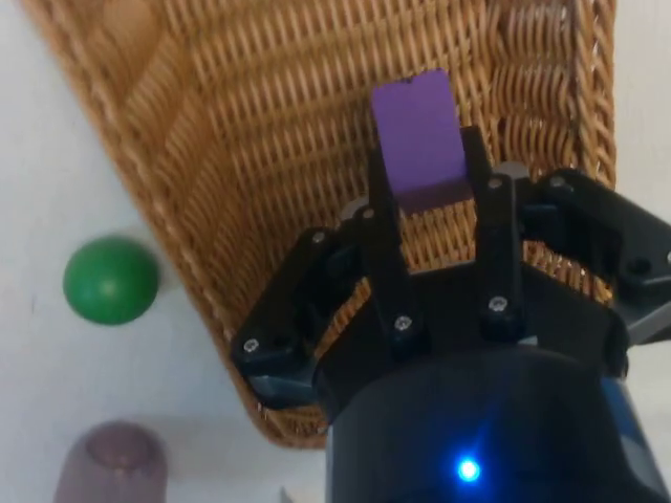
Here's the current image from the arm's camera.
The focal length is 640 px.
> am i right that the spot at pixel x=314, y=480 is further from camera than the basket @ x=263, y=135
Yes.
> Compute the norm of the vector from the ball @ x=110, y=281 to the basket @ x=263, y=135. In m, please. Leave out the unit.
0.101
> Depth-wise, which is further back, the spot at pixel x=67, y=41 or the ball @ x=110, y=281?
ball @ x=110, y=281
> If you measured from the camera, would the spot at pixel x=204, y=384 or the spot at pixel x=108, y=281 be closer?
spot at pixel x=108, y=281
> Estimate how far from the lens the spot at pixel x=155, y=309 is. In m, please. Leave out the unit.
0.364
